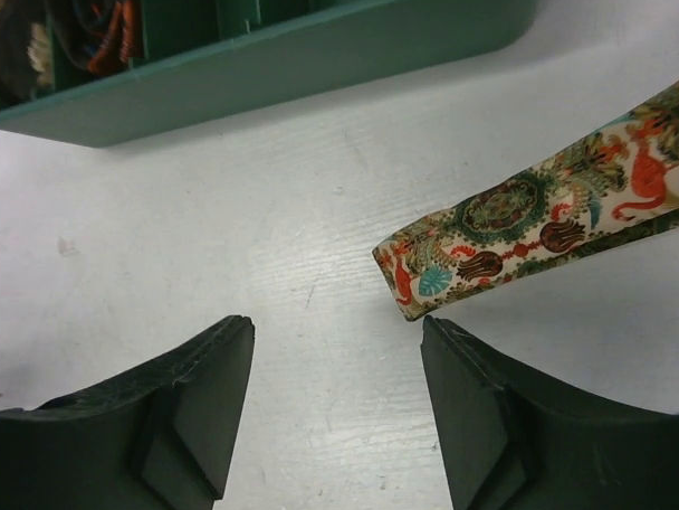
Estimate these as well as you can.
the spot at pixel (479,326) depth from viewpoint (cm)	21.8
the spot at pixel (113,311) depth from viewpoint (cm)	29.3
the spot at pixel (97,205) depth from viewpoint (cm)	29.8
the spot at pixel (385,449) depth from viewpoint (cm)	23.2
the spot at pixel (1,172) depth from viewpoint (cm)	32.9
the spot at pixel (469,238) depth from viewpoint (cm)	18.4
